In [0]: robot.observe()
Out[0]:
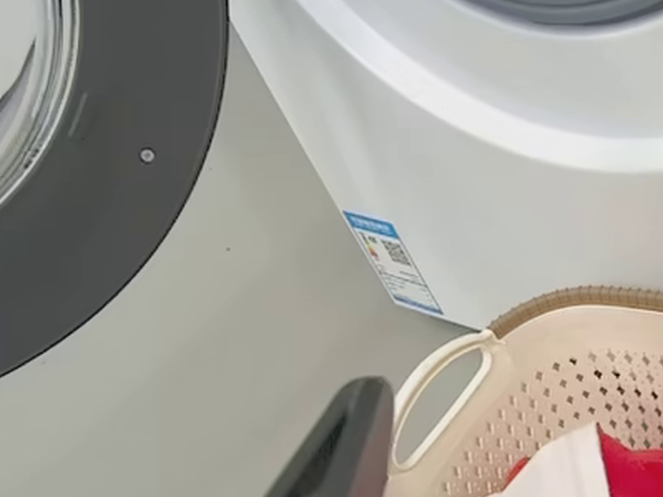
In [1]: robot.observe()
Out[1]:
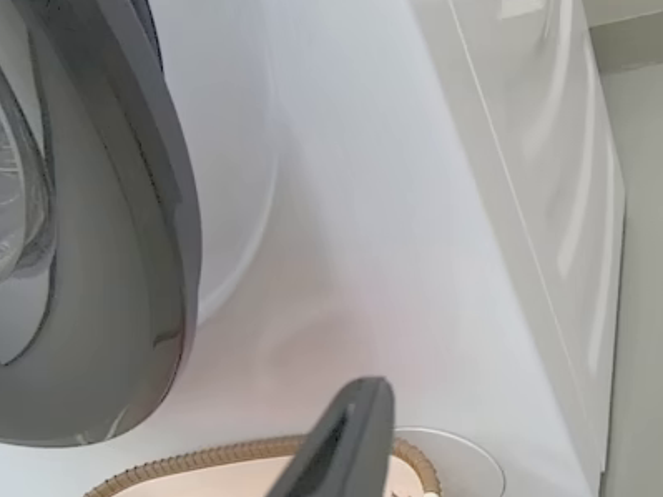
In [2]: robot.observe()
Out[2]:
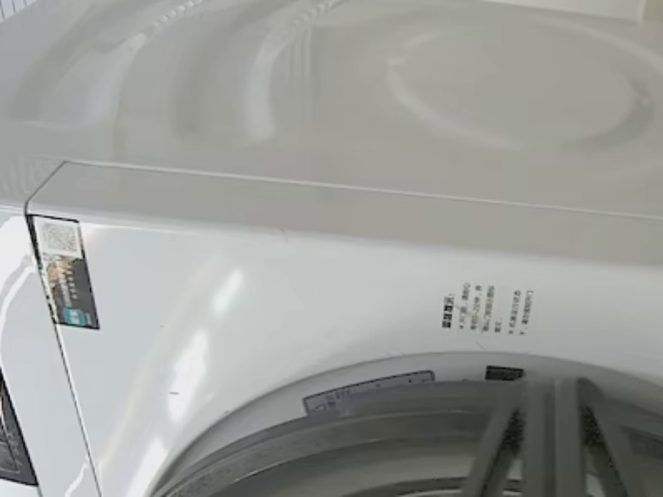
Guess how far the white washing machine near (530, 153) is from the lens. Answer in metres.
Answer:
0.478
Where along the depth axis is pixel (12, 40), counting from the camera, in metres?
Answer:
0.601
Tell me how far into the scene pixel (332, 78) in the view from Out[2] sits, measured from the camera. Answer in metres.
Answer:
0.565
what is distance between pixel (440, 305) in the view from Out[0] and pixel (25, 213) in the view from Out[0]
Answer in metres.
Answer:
0.324
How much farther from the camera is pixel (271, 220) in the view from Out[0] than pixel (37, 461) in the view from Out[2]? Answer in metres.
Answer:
0.472
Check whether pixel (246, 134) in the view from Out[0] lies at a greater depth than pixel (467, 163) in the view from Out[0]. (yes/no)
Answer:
Yes
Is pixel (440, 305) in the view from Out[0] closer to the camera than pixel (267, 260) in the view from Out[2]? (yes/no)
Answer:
No
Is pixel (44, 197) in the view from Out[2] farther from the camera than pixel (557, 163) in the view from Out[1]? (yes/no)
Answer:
No
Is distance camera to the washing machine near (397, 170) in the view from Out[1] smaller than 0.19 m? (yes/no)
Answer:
No
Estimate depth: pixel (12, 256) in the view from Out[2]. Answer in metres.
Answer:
0.454
